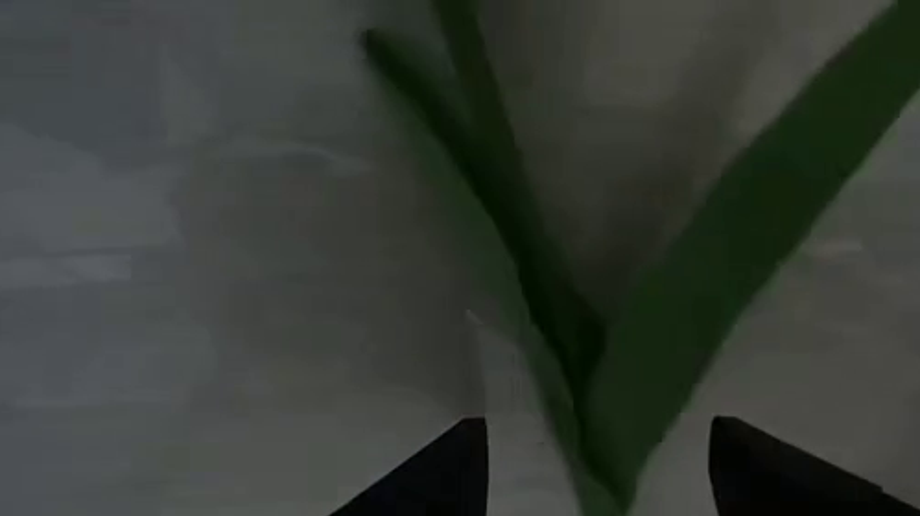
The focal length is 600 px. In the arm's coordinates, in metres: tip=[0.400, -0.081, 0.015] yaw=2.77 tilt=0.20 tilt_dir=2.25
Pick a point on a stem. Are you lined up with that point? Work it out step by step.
Stem: pixel (589, 498)
Going straight down, the gripper lands at: (591, 414)
Error right in the image ≈ 0.001 m
Error up in the image ≈ -0.024 m
Image right, in the arm's axes = (cos(yaw), sin(yaw)) = (cos(2.77), sin(2.77)) = (-0.932, 0.363)
Image up, in the arm's axes = (-sin(yaw), cos(yaw)) = (-0.363, -0.932)
Move = error right · image right + error up · image up = 0.001 · (-0.932, 0.363) + (-0.024) · (-0.363, -0.932) = (0.008, 0.023) m
New position = tip + move = (0.400, -0.081) + (0.008, 0.023) = (0.408, -0.058) m
Length of the move = √(0.008² + 0.023²) = 0.024 m
Lined up (within 0.02 m)? 0.024 ≥ 0.02, so no
